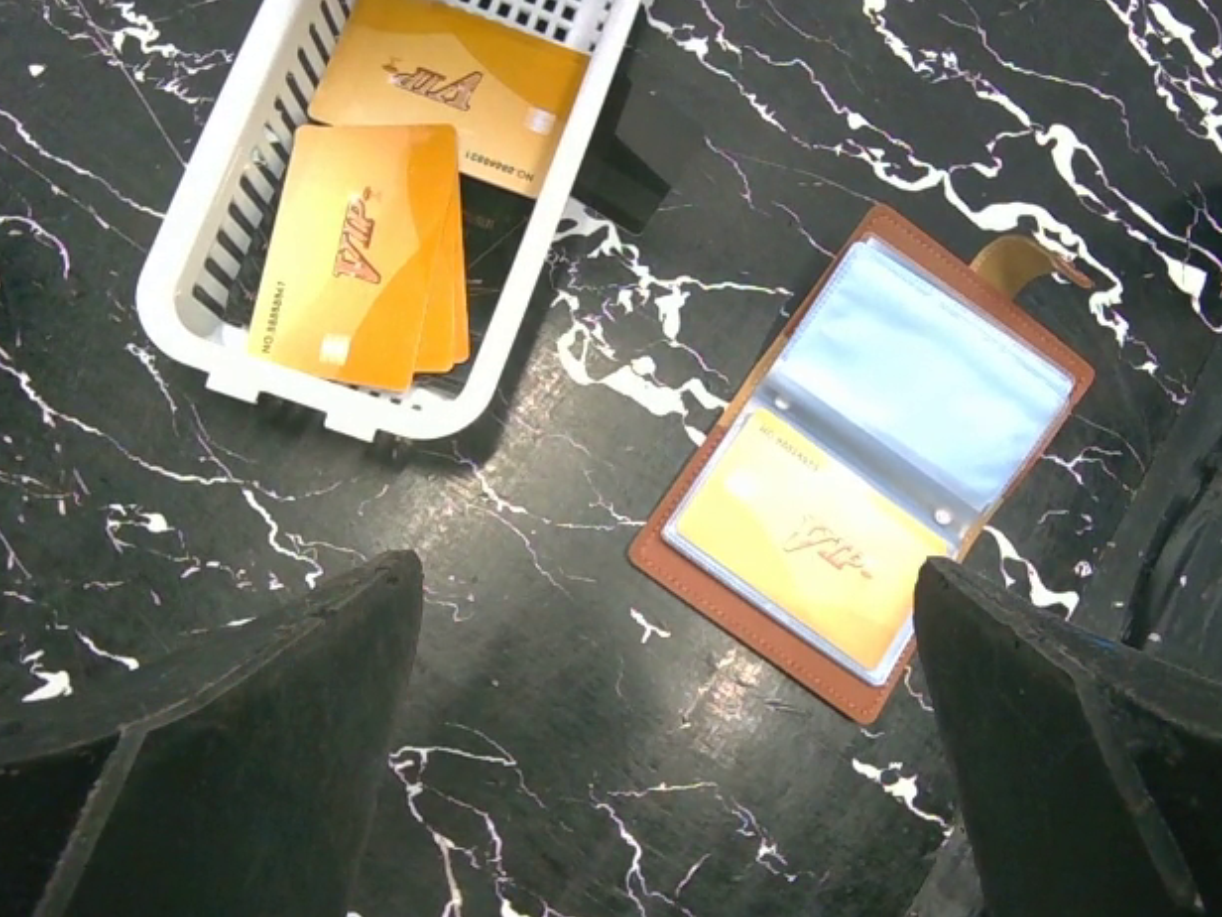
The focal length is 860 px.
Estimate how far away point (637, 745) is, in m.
0.290
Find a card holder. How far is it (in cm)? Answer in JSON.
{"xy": [905, 399], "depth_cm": 30.5}
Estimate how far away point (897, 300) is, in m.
0.302
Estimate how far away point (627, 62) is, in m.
0.329
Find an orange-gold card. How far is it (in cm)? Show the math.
Position in the image: (782, 519)
Edge pixels: (767, 610), (862, 478)
Span in the image = √((862 - 767)² + (610 - 478)²) = 163 px
Physical span ≈ 5.8 cm
Depth = focal length · physical span / span in the image = 860 · 5.8 / 163 = 30.6 cm
